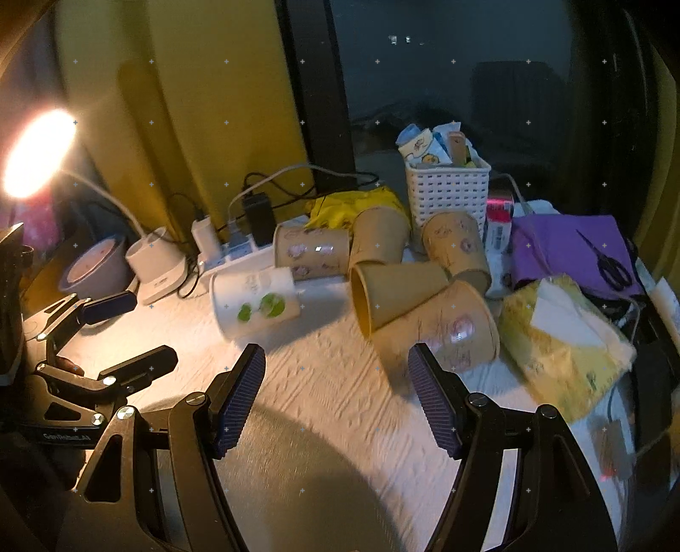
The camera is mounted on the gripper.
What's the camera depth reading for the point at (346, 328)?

0.259 meters

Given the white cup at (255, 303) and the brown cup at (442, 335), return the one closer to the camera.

the brown cup

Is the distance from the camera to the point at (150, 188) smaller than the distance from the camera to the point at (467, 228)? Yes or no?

no

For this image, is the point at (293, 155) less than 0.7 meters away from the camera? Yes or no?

yes

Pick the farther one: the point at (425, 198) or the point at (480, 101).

the point at (480, 101)

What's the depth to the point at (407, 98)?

0.352 meters

